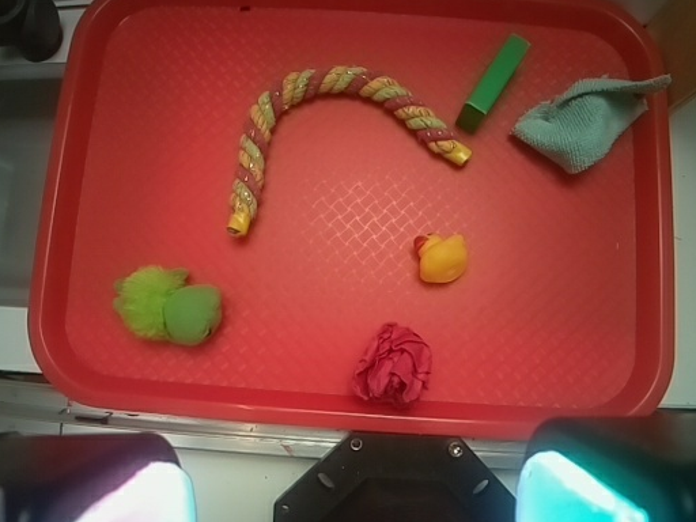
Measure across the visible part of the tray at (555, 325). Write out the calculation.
Real size ≈ 40.3 cm
Edge pixels: (48, 183), (670, 222)
Size in pixels = √((670 − 48)² + (222 − 183)²) = 623 px
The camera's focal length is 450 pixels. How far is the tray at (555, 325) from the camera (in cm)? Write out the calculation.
Distance = focal length × real size ÷ size in pixels = 450 × 40.3 ÷ 623 = 29.1 cm
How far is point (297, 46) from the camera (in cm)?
30.6
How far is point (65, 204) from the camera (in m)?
0.289
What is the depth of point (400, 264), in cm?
28.9
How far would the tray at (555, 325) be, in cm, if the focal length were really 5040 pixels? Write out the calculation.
Distance = focal length × real size ÷ size in pixels = 5040 × 40.3 ÷ 623 = 326.0 cm
